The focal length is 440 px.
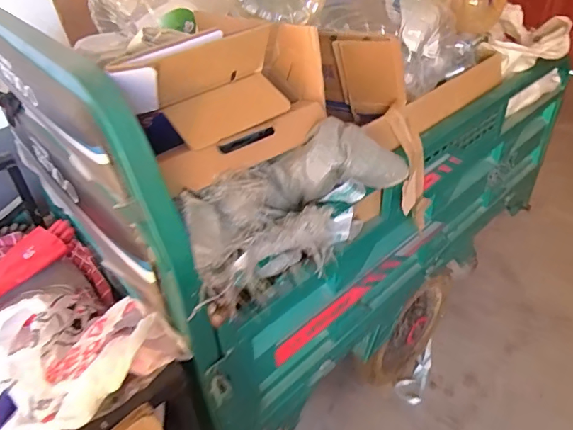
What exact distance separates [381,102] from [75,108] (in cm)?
62.4

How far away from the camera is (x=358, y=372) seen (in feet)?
5.298

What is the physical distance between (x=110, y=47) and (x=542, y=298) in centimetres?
187.7

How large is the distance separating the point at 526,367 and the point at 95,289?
1472 mm

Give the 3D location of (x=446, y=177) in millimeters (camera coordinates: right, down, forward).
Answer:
(403, -100, 1101)

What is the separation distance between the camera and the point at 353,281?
39.47 inches

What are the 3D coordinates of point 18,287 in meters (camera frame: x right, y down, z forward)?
(-0.688, 0.178, 1.160)

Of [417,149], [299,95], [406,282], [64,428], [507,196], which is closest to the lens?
[64,428]

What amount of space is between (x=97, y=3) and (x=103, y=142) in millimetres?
599

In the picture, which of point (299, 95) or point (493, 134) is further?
point (493, 134)

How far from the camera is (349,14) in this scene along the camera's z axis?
3.557 ft

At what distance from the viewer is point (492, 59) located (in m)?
1.200

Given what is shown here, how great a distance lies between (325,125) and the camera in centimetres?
72.1

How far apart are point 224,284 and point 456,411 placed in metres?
1.232

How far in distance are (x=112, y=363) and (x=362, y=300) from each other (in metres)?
0.636

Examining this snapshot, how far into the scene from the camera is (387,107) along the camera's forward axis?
0.954 m

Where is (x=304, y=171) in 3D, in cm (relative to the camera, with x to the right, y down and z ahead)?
(2.9, -7.3, 70.1)

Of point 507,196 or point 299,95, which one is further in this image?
point 507,196

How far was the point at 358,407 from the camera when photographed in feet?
5.161

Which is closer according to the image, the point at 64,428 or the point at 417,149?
the point at 64,428

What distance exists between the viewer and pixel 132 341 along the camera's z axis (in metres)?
0.658

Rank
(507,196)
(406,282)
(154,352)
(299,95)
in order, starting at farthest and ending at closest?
(507,196)
(406,282)
(299,95)
(154,352)

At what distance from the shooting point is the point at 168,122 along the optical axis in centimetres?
69.6
